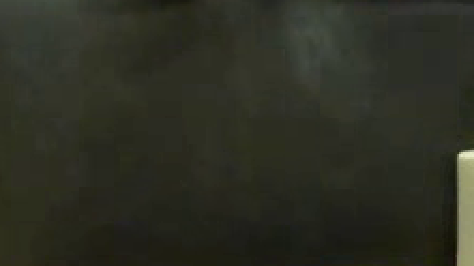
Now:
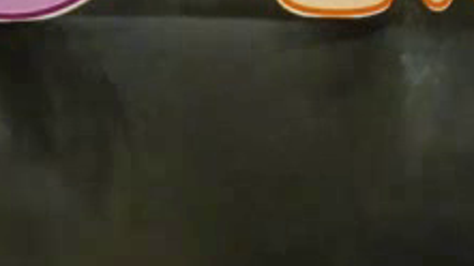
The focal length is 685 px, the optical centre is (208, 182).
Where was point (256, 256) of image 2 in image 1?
[75, 239]
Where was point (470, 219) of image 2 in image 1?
[306, 192]
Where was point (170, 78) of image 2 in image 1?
out of view
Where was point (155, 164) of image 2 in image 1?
out of view
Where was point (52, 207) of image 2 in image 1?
out of view
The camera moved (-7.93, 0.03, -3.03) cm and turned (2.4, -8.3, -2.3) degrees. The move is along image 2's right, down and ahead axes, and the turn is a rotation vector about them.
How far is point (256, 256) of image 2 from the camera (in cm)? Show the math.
Match in image 1: (75, 239)
Lens distortion: too large to triangulate
Depth by eye ≈ 64.0 cm
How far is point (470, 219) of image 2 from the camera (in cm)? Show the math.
Match in image 1: (306, 192)
Lens distortion: too large to triangulate
Depth by eye ≈ 64.1 cm
